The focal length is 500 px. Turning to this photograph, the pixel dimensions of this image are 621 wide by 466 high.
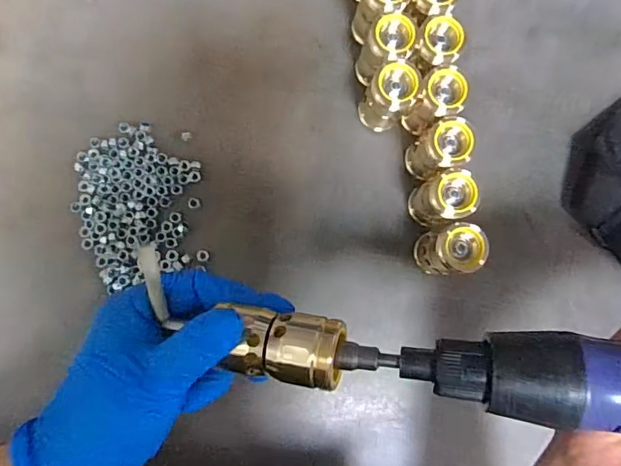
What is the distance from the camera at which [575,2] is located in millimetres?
391

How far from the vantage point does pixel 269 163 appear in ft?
1.19

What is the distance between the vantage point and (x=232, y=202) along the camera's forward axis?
1.182 ft

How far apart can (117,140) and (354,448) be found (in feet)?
0.94

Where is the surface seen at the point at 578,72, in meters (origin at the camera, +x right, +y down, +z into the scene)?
(0.203, -0.122, 0.377)

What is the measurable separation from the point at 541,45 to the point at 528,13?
28 millimetres

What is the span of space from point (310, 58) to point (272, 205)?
11.5 cm

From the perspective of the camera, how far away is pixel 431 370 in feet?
0.69

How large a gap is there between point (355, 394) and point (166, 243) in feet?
0.59

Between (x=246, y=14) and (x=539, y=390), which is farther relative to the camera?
(x=246, y=14)

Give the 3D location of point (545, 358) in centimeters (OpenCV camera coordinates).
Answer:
(9.2, 4.9, 19.4)

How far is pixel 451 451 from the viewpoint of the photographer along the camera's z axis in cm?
38.3

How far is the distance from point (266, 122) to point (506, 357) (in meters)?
0.24

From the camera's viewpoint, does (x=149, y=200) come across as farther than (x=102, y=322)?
Yes

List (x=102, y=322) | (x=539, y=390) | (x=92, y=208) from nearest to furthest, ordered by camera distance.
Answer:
(x=539, y=390) → (x=102, y=322) → (x=92, y=208)

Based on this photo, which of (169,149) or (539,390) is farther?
(169,149)

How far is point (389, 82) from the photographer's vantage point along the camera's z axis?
325 mm

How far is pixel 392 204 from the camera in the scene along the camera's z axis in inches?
14.88

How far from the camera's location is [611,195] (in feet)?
1.23

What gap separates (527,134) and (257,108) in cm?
20.7

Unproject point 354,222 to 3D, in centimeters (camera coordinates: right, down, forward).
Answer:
(3.3, -0.8, 37.5)

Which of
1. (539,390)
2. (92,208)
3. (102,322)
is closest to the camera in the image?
(539,390)

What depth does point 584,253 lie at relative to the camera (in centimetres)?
37.6
